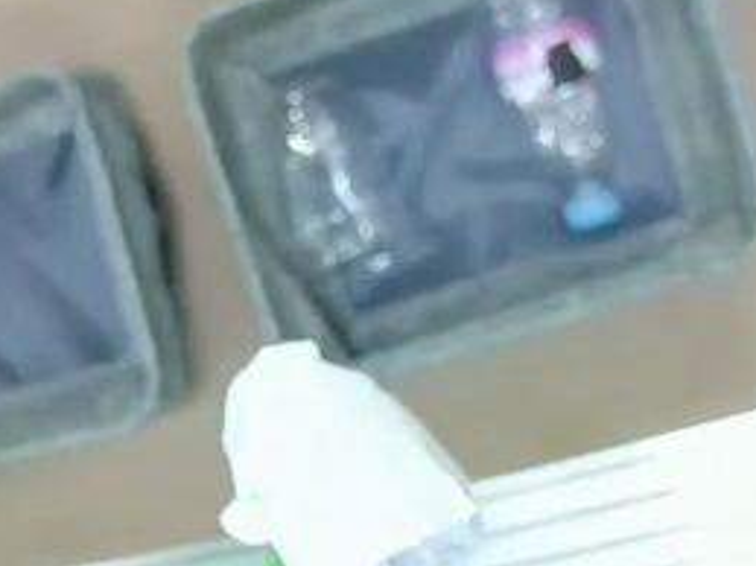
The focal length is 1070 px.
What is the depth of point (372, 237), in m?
0.648
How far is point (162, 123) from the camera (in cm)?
67.5
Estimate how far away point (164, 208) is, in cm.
68.1
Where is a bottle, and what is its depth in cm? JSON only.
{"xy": [547, 56], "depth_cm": 56.4}
